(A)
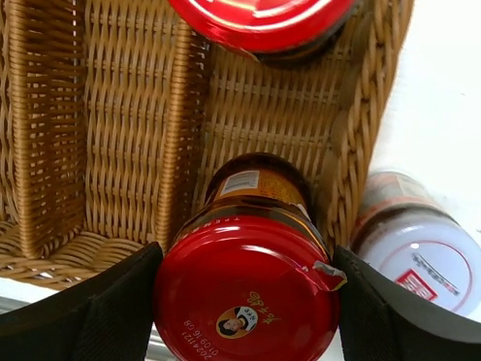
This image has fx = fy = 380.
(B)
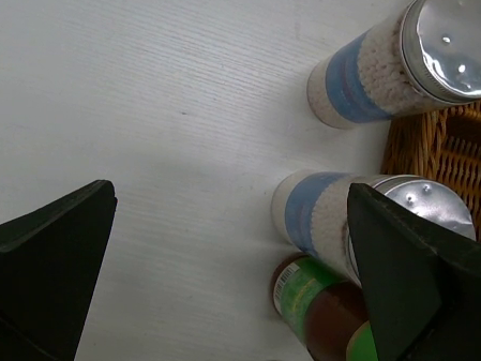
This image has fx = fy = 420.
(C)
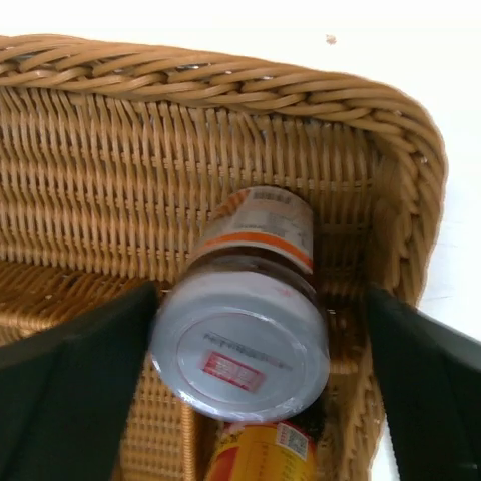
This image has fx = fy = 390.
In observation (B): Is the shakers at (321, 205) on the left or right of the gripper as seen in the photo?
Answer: right
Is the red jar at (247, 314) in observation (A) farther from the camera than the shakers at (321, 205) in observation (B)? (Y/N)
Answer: N
